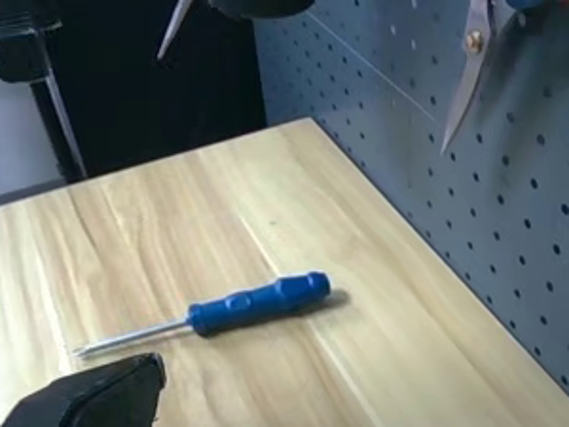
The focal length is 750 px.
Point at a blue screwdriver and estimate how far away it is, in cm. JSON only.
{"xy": [275, 300], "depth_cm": 45.0}
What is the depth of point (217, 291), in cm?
47.8
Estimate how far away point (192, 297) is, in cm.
47.6
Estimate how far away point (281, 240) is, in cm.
51.3
